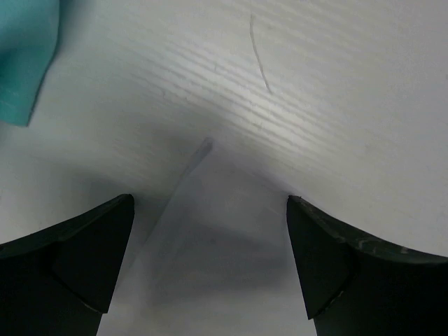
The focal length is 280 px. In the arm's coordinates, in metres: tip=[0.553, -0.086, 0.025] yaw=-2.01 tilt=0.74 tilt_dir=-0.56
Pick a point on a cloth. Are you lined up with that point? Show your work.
Cloth: pixel (29, 21)
Going straight down, the gripper lands at: (208, 199)
Error right in the image ≈ -0.074 m
Error up in the image ≈ 0.082 m
Image right, in the arm's axes = (cos(yaw), sin(yaw)) = (cos(-2.01), sin(-2.01)) = (-0.425, -0.905)
Image up, in the arm's axes = (-sin(yaw), cos(yaw)) = (0.905, -0.425)
Move = error right * image right + error up * image up = -0.074 * (-0.425, -0.905) + 0.082 * (0.905, -0.425) = (0.106, 0.032) m
New position = tip + move = (0.553, -0.086) + (0.106, 0.032) = (0.659, -0.054) m
Length of the move = sqrt(0.106^2 + 0.032^2) = 0.111 m
Lined up (within 0.02 m)? 0.111 >= 0.02, so no
